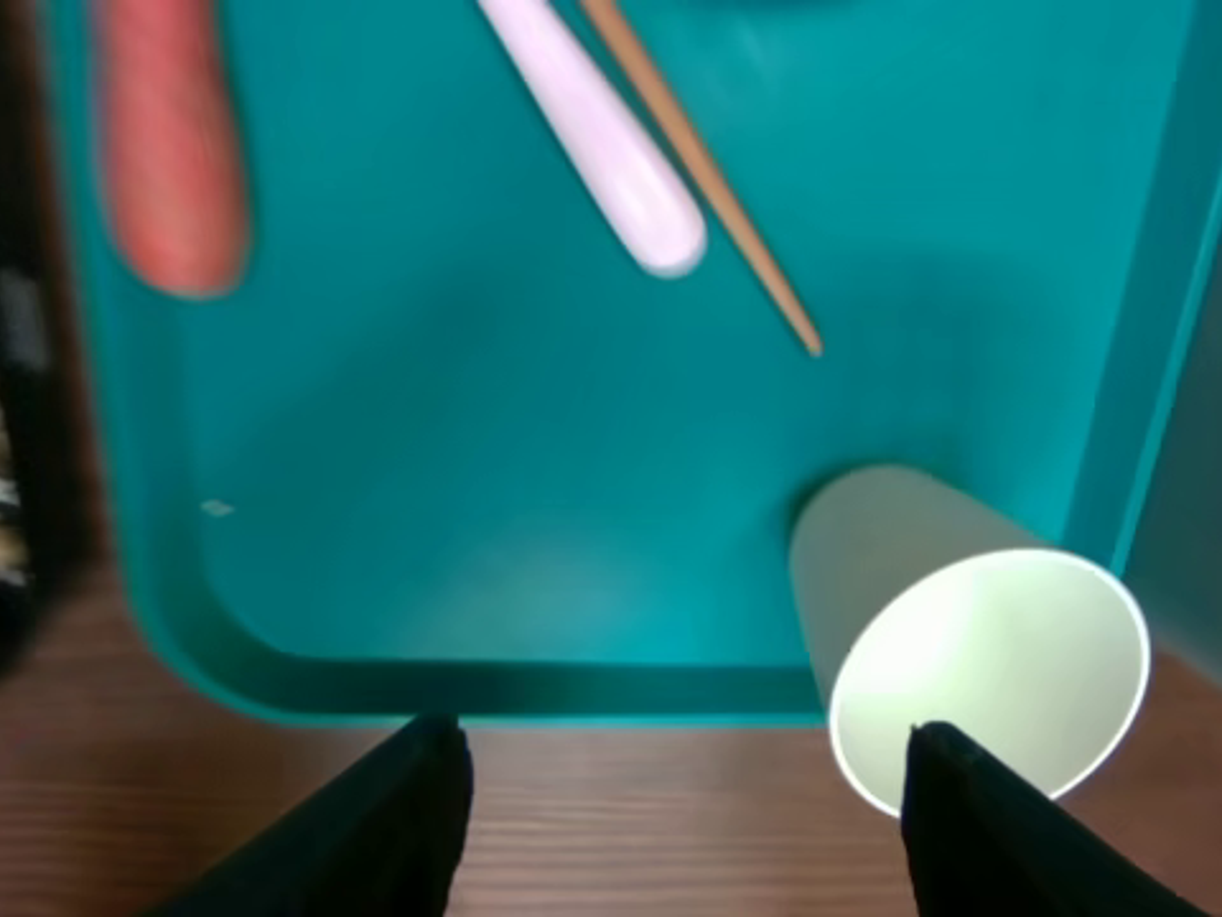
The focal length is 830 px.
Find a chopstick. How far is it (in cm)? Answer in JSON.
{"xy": [696, 161], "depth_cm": 22.0}
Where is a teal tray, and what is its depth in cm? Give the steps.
Pixel: (502, 436)
Opposite edges: (92, 361), (1179, 361)
Size in pixels = 1179 − 92 = 1087 px
Real size ≈ 30.1 cm
Distance from the camera = focal length × real size / size in pixels = 830 × 30.1 / 1087 = 23.0 cm
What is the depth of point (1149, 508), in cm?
25.9
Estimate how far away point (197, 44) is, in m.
0.19
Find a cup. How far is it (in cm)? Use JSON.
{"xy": [973, 627], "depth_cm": 23.0}
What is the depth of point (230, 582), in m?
0.25
